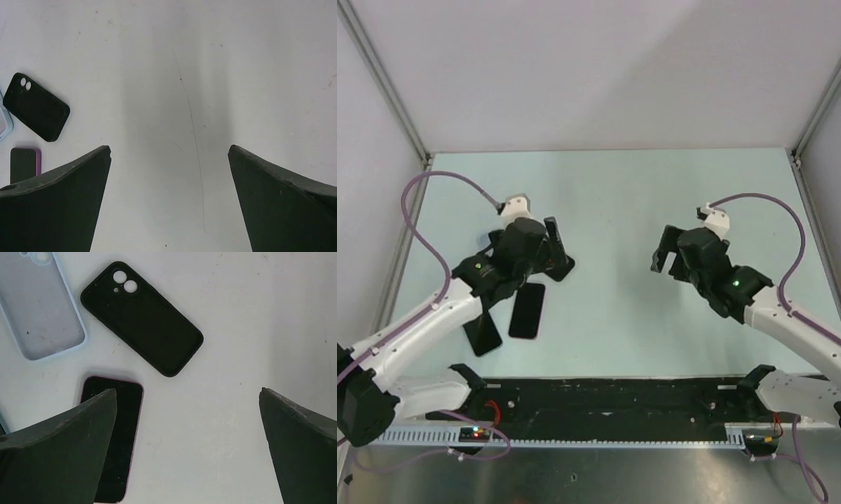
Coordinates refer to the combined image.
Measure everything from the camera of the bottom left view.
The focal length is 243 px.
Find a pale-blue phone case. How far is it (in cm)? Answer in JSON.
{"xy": [35, 292], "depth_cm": 27.9}
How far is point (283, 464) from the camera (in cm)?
11.1
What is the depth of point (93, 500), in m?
0.11
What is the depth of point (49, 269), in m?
0.28
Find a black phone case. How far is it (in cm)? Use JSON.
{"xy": [142, 318], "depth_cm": 30.6}
